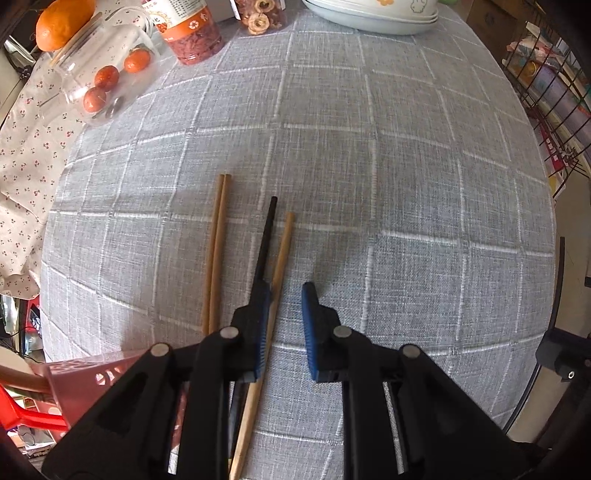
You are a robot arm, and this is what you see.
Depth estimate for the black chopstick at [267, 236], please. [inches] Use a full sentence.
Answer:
Along the camera's viewing axis, the black chopstick at [267, 236] is 5.3in out.
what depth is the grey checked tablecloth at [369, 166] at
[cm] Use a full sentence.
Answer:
The estimated depth of the grey checked tablecloth at [369, 166] from the camera is 13.4cm.
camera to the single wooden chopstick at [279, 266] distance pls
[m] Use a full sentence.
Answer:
The single wooden chopstick at [279, 266] sits 0.128m from the camera.
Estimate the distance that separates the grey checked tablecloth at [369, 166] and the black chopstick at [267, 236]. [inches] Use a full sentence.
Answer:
In the real scene, the grey checked tablecloth at [369, 166] and the black chopstick at [267, 236] are separated by 3.1in, point to point.
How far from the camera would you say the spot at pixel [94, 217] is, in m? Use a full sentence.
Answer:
The camera sees the spot at pixel [94, 217] at a depth of 0.163m.
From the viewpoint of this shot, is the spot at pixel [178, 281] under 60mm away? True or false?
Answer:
false
